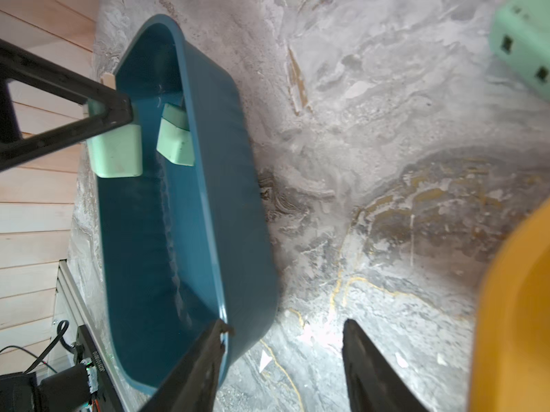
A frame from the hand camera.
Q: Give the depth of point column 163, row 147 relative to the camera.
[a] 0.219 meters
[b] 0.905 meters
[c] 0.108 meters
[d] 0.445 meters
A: a
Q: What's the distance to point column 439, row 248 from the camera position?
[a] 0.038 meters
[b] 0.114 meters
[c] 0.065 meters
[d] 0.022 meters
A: b
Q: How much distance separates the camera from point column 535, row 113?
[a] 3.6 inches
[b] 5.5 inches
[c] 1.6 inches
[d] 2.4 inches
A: a
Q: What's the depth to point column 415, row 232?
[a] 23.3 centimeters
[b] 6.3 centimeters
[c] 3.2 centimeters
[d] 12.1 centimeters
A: d
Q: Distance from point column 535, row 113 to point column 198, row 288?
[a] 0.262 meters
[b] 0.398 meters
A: a
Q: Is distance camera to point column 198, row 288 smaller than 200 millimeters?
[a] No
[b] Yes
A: a
